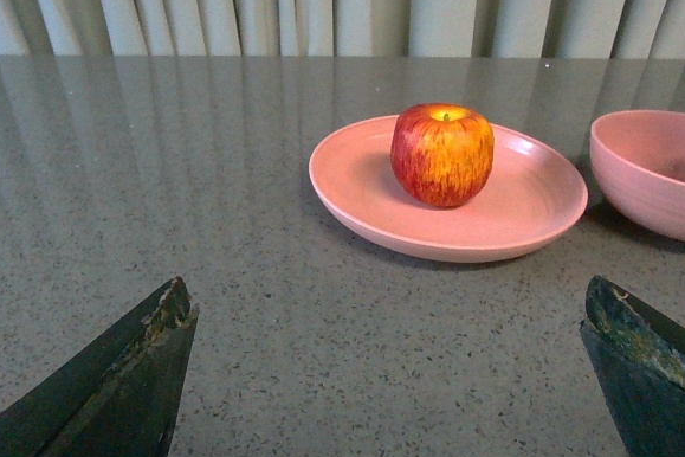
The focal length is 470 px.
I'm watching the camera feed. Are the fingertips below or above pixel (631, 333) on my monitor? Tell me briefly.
In the photo, the fingertips are above pixel (631, 333).
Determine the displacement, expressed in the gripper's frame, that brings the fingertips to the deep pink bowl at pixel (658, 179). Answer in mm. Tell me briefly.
Shift 175mm to the right, 62mm down and 156mm forward.
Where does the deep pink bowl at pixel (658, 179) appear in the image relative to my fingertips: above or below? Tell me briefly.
In the image, the deep pink bowl at pixel (658, 179) is above the fingertips.
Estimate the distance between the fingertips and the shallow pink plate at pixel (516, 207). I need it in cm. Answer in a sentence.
Distance from the claw tips to the shallow pink plate at pixel (516, 207) is estimated at 26.2cm.
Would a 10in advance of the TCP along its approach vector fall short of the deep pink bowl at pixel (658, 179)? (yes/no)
No.
